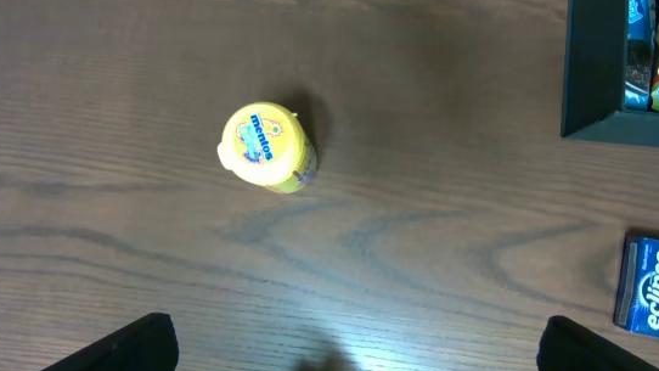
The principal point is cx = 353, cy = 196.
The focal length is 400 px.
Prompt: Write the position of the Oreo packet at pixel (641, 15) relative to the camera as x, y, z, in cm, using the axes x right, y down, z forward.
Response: 22.5, -14.2, 30.7

